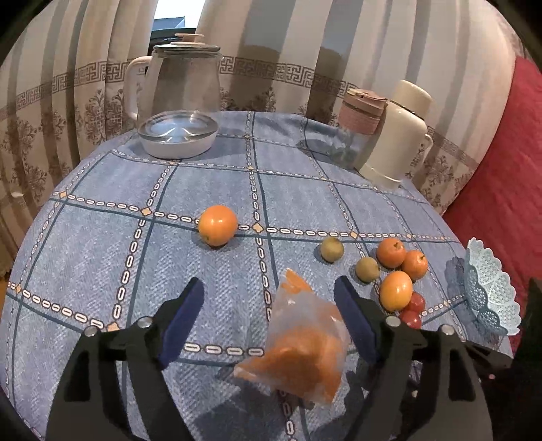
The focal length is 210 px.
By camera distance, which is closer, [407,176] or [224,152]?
[224,152]

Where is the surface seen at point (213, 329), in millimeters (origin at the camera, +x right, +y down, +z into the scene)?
(-42, 81, 140)

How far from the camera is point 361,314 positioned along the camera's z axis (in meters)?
0.078

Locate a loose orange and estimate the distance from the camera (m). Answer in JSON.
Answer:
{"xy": [217, 224], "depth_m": 0.188}

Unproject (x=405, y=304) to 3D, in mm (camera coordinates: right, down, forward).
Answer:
(142, 84, 169)

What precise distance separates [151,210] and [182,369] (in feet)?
0.542

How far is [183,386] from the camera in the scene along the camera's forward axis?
101mm

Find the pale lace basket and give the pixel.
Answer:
(491, 299)

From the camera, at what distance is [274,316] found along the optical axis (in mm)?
132

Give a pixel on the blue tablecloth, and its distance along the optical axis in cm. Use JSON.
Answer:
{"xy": [102, 258], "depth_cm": 14.4}

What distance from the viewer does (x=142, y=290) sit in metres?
0.142

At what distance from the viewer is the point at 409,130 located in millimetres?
319

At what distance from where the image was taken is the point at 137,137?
329mm

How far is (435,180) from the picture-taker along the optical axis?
26.08 inches

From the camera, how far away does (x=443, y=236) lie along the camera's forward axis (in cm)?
32.6

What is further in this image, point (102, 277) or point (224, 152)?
point (224, 152)

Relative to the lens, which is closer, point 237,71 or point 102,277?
point 102,277

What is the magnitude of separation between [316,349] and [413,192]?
501 millimetres

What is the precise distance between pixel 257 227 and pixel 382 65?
0.579 meters

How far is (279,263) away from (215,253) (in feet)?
0.207
